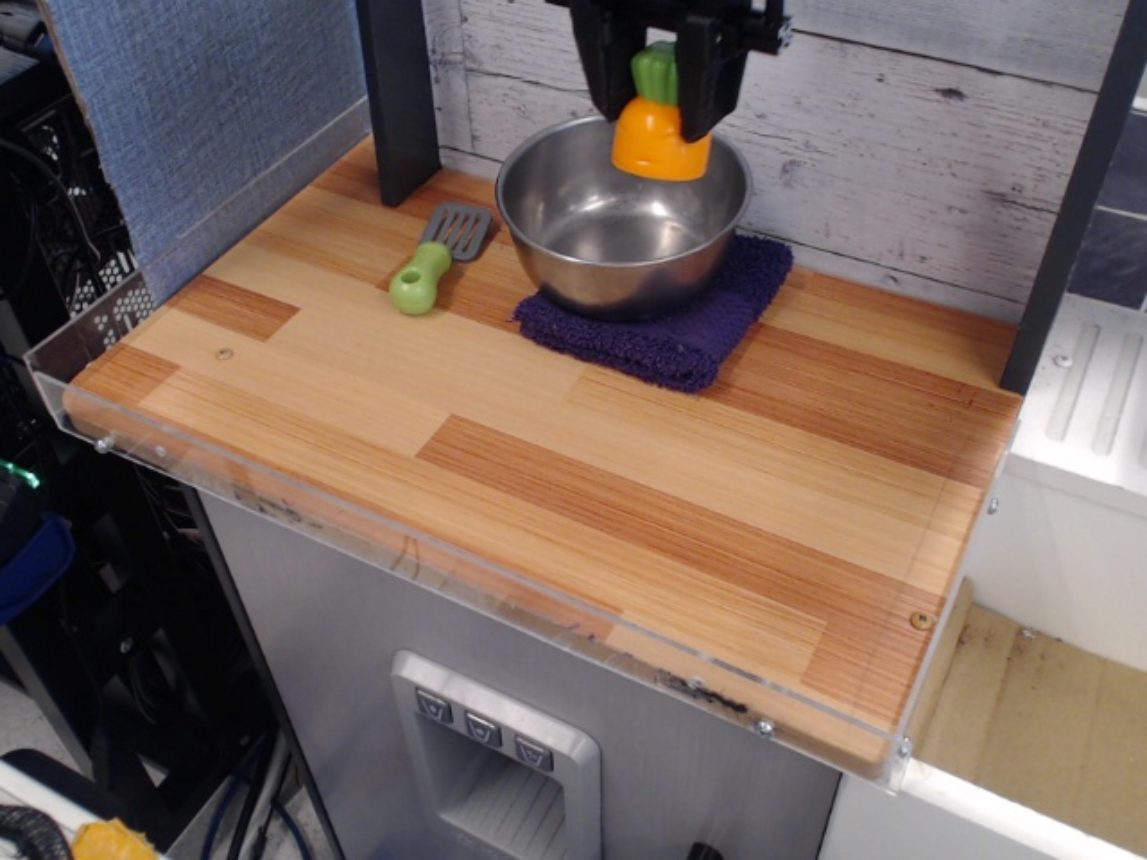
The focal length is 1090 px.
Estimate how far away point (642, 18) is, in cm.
40.5
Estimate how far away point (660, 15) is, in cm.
39.9
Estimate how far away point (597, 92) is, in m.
0.431
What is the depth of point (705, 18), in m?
0.378
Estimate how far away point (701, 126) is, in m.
0.409
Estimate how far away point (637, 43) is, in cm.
43.4
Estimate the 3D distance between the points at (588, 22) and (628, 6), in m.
0.016
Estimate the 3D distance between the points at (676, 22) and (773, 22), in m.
0.038
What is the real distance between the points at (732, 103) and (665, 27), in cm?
4.1
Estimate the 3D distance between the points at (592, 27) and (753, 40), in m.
0.065
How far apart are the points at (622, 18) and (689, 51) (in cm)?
3.7
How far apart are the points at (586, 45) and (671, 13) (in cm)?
3.8
